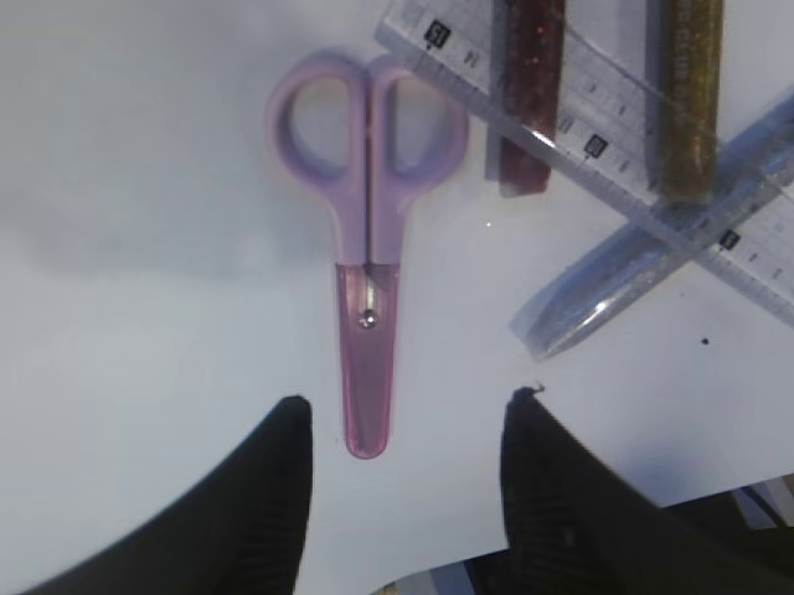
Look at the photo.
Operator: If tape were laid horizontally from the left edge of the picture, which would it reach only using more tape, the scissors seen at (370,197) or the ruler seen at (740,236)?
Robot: The ruler.
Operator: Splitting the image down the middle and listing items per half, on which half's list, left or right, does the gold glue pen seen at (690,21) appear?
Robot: Right.
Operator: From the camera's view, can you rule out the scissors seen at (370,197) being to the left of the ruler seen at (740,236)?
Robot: No.
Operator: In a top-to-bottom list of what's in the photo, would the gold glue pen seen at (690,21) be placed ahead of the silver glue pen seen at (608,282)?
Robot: Yes.
